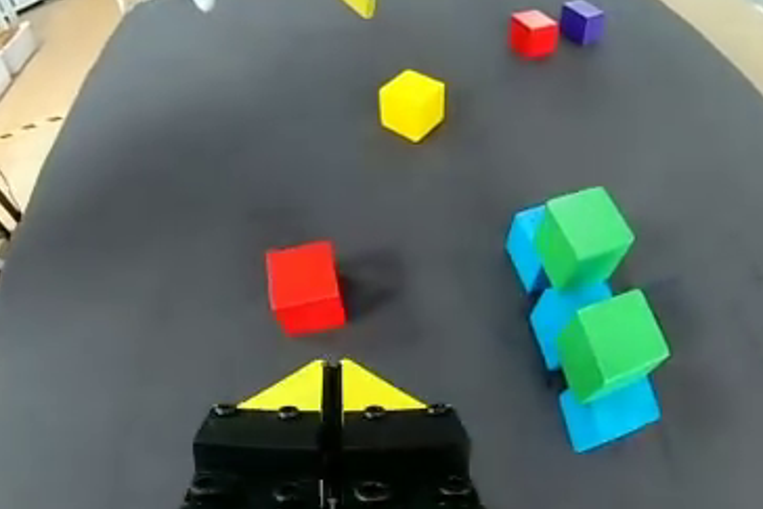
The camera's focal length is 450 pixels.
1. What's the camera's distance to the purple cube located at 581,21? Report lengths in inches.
About 13 in from the camera.
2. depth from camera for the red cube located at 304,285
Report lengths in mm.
Approximately 190 mm.
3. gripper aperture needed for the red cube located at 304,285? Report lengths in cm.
Maybe 3 cm.
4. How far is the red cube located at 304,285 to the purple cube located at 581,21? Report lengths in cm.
Straight line: 33 cm.
